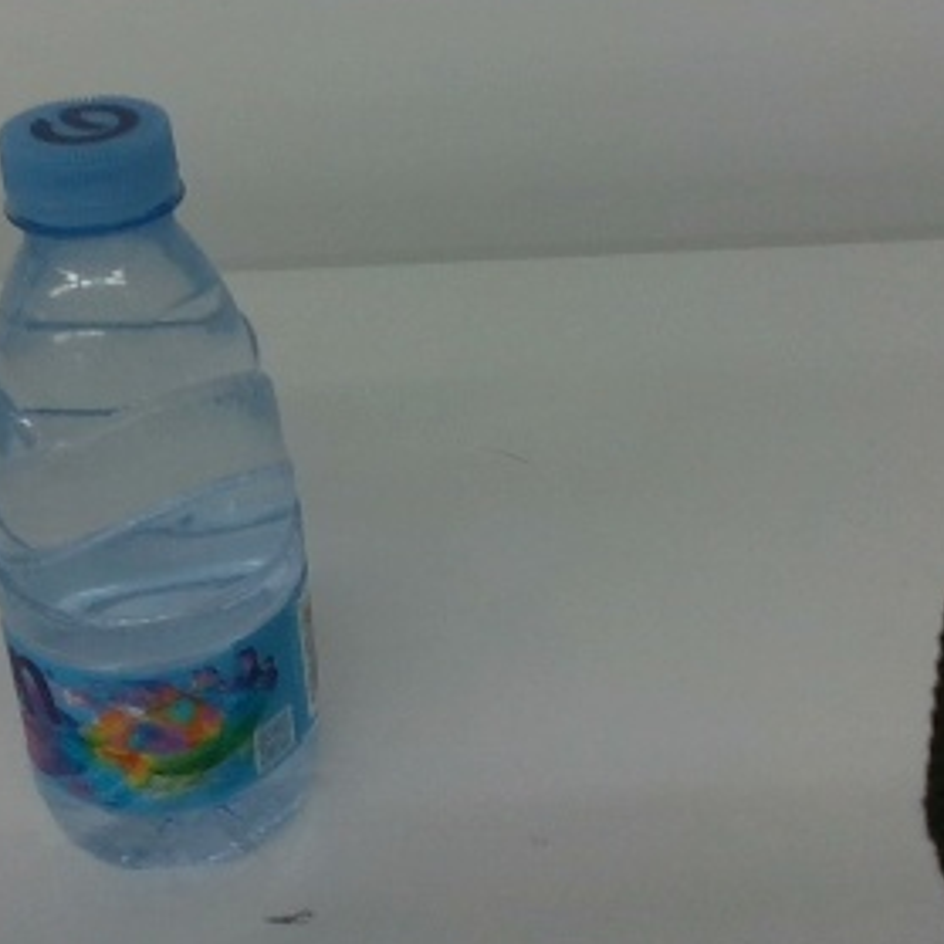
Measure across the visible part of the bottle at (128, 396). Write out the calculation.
Physical size ≈ 16.0 cm
Edge pixels: (95, 99), (180, 862)
Size in pixels = sqrt((180 - 95)^2 + (862 - 99)^2) = 768 px
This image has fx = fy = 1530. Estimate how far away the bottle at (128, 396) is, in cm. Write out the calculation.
Depth = focal length * physical size / size in pixels = 1530 * 16.0 / 768 = 31.9 cm
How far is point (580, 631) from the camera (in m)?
0.395
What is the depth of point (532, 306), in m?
0.557
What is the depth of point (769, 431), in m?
0.475
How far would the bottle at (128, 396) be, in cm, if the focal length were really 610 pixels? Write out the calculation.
Depth = focal length * physical size / size in pixels = 610 * 16.0 / 768 = 12.7 cm
